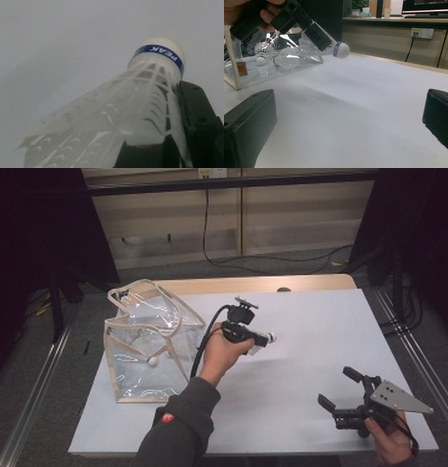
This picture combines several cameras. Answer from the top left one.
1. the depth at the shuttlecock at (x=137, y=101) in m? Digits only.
0.092
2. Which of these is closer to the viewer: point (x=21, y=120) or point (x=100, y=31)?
point (x=21, y=120)
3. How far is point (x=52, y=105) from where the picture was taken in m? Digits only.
0.193
